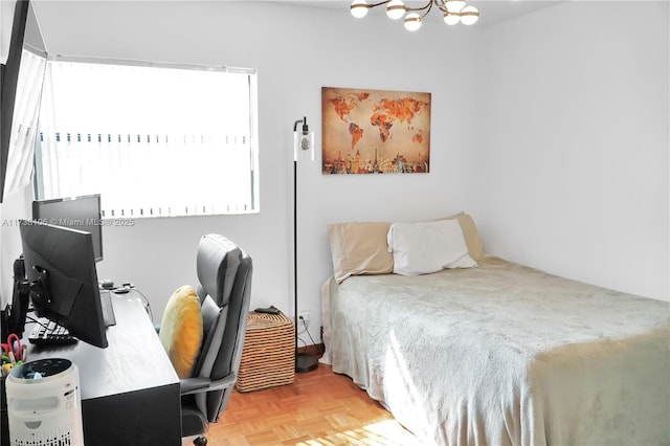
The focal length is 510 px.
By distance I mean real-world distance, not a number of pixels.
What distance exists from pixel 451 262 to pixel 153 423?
2708mm

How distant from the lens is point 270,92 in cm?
349

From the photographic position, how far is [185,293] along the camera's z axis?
2.05 m

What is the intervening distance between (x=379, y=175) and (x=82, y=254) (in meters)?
2.71

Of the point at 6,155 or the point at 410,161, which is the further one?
the point at 410,161

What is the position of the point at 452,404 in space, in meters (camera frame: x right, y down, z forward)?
(0.55, 0.85, 2.41)

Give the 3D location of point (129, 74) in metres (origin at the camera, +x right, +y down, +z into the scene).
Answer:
(-1.28, -0.92, 3.18)

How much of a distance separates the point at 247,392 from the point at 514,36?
3.17 metres

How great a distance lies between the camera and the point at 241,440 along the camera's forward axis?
8.73 ft

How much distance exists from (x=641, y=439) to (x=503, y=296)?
97cm

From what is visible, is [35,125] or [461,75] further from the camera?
[461,75]

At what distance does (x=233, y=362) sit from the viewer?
1938 millimetres

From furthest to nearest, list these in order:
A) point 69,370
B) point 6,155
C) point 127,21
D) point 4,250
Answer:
point 127,21 > point 4,250 > point 6,155 > point 69,370

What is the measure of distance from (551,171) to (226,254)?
2.64 m

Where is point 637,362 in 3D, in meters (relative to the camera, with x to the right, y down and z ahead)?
(1.28, 0.59, 2.18)

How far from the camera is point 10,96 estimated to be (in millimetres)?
1513

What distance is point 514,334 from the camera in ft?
7.56

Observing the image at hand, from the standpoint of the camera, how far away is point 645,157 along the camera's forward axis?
3.04 meters

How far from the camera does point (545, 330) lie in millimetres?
2352

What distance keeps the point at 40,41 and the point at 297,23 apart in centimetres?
185

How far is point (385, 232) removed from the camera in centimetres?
370

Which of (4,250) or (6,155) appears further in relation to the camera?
(4,250)

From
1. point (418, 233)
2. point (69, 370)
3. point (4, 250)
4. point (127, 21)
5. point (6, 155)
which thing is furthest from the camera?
point (418, 233)
